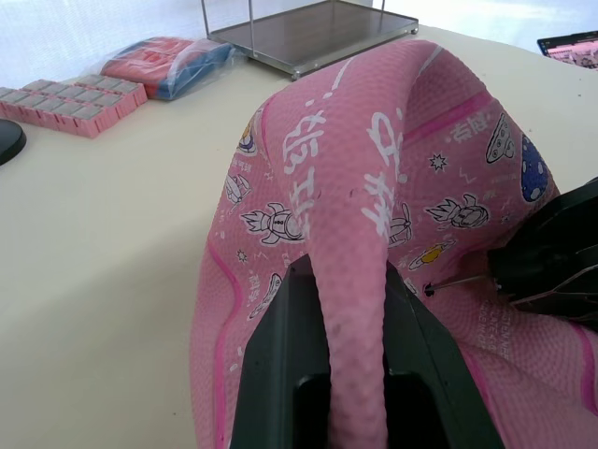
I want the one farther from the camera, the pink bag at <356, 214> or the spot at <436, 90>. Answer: the spot at <436, 90>
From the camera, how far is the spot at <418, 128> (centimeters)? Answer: ~10.2 centimeters
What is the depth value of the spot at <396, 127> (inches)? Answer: ~2.8 inches
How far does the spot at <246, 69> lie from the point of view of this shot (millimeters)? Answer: ~483 millimeters
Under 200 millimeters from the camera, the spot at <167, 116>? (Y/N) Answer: N
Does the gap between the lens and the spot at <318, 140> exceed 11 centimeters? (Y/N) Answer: N
